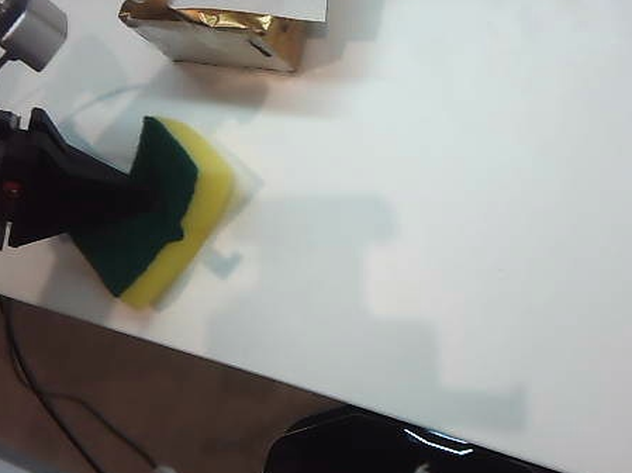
**Question:** Please give distance of the sponge near [171, 221] from the spot at pixel [299, 242].
**Answer:** 0.078 metres

**Question:** Please give distance of the spot at pixel [17, 40] from the spot at pixel [400, 200].
**Answer:** 0.206 metres

**Question:** Please give distance of the spot at pixel [473, 421] from the spot at pixel [216, 248].
**Answer:** 0.181 metres

